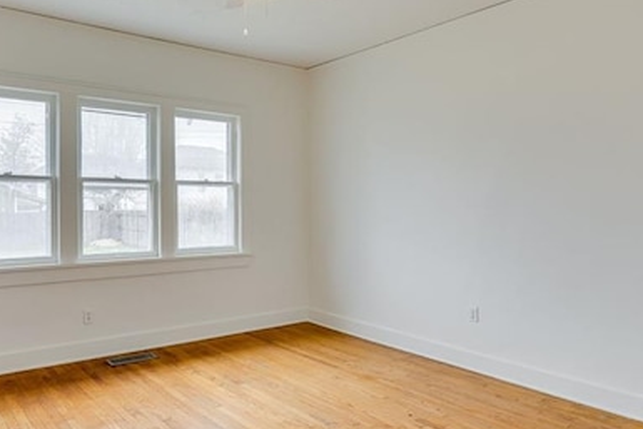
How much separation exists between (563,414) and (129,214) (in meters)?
3.54

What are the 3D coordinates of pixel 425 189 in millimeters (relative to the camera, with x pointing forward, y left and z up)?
(4471, -859, 213)

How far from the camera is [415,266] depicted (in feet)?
14.9

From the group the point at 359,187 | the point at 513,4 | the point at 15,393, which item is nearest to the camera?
the point at 15,393

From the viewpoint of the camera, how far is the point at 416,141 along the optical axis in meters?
4.53

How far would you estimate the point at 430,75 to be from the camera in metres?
4.42

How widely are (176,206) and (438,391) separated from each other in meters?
2.69

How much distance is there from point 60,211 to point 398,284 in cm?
297

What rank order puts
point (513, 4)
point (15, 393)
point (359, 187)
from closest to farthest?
point (15, 393)
point (513, 4)
point (359, 187)

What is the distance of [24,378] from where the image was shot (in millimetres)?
3478

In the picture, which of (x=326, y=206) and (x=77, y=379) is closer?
(x=77, y=379)

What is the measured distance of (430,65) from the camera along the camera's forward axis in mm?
4408

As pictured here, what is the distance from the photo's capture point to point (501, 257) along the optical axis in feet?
13.1

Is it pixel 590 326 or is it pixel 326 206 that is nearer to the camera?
pixel 590 326

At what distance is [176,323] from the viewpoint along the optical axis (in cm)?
453

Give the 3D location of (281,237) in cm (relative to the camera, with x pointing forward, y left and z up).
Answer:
(537, 44, -25)

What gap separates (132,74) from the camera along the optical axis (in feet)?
14.0

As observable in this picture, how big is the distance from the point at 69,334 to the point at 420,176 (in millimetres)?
3222

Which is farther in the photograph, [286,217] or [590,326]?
[286,217]

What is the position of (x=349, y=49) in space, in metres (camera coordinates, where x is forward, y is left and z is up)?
(4.90, -0.25, 1.58)

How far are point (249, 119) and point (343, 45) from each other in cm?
115

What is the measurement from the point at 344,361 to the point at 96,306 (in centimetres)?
212

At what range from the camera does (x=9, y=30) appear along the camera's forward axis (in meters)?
3.57
